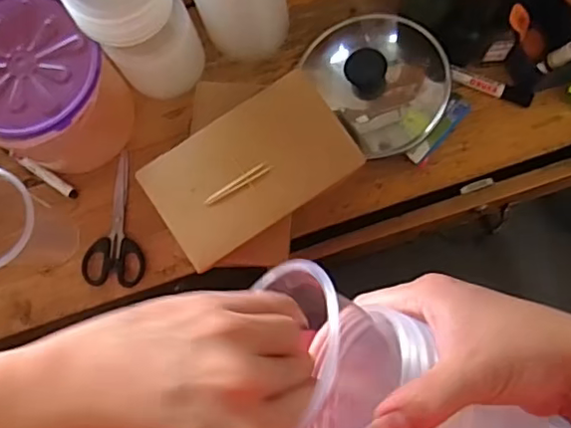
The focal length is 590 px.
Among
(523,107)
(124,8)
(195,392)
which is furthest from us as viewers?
(523,107)

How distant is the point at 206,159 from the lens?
0.544 m

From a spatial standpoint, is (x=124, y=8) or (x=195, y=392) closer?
(x=195, y=392)

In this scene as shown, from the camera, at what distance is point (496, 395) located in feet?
0.916

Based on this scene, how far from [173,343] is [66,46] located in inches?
15.36

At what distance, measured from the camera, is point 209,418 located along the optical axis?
9.09 inches

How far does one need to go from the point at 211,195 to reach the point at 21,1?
0.259 metres

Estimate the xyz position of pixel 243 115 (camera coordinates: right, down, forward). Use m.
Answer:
(-0.038, -0.091, 0.546)

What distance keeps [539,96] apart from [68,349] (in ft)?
1.873

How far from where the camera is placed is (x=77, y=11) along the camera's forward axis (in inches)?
19.62

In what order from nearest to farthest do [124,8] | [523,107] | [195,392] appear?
1. [195,392]
2. [124,8]
3. [523,107]

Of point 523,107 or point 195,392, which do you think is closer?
point 195,392

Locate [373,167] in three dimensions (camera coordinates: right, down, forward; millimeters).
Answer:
(93, -49, 627)

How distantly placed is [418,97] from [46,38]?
394 mm

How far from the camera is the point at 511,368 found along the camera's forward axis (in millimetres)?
280

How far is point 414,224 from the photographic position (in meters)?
0.661

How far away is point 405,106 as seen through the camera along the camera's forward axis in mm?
693

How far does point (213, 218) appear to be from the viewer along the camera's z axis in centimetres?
53.7

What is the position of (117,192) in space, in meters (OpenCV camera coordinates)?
(-0.187, -0.024, 0.657)

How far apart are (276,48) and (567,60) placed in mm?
305

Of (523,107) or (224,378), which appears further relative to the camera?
(523,107)

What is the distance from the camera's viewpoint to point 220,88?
0.626m

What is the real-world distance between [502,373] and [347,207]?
1.202 feet
